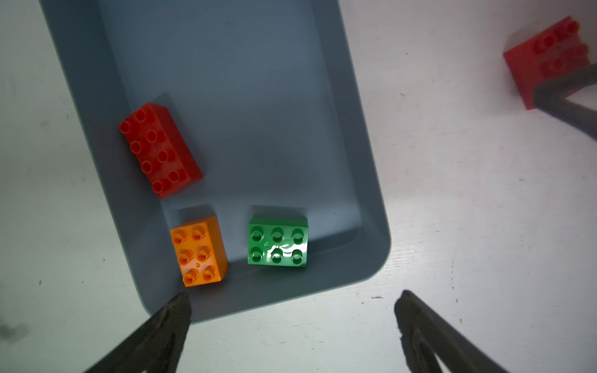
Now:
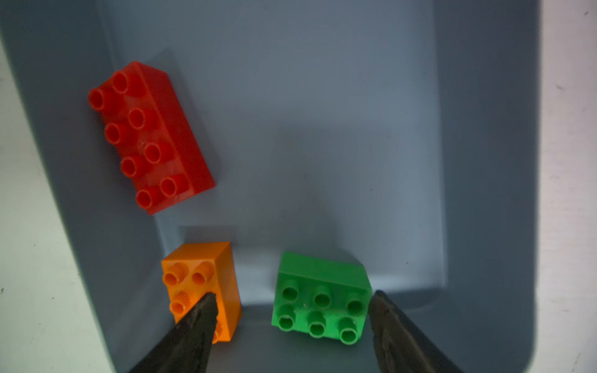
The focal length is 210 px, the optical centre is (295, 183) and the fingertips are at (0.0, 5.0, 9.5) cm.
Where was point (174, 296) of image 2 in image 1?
[180, 252]
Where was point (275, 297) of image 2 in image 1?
[248, 244]
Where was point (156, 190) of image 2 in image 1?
[165, 180]
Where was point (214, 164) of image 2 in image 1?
[202, 163]
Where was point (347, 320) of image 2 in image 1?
[295, 249]
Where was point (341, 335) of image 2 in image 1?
[292, 260]
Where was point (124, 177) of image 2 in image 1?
[144, 175]
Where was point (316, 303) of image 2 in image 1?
[274, 241]
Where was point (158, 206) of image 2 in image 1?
[167, 191]
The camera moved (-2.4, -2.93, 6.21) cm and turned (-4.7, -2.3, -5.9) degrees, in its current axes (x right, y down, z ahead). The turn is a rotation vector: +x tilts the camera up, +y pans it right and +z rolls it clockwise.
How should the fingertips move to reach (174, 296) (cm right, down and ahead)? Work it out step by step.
Match in image 1: (180, 252)
Lens distortion: small
Corrected for the turn = (180, 252) rotated by (4.7, 2.3, 5.9) degrees = (188, 221)
Parallax in y = 221 - 296 = -75 px
Pixels from centre = 221 - 183 = 38 px
Depth = (focal length × move down - pixels from centre × move ahead) / parallax = (210 × (-2.93) - 38 × 6.21) / (-75) = (-615.3 - 235.98) / (-75) = -851.28 / (-75) = 11.4 cm
Right of the camera ≈ -6.6 cm
Down from the camera ≈ 5.8 cm
Offset = (right, down, depth) - fingertips = (-6.6, 5.8, 11.4) - (0.0, 5.0, 9.5) = (-6.6, 0.8, 1.9) cm
If I closed now, would that point be between the fingertips? no
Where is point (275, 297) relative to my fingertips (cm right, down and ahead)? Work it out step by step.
Match in image 1: (248, 244)
Lens distortion: small
Corrected for the turn = (248, 244) rotated by (4.7, 2.3, 5.9) degrees = (253, 221)
Parallax in y = 221 - 297 = -76 px
Pixels from centre = 221 - 183 = 38 px
Depth = (focal length × move down - pixels from centre × move ahead) / parallax = (210 × (-2.93) - 38 × 6.21) / (-76) = (-615.3 - 235.98) / (-76) = -851.28 / (-76) = 11.2 cm
Right of the camera ≈ -1.0 cm
Down from the camera ≈ 5.7 cm
Offset = (right, down, depth) - fingertips = (-1.0, 5.7, 11.2) - (0.0, 5.0, 9.5) = (-1.0, 0.7, 1.7) cm
If I closed now, would that point be between the fingertips? maybe
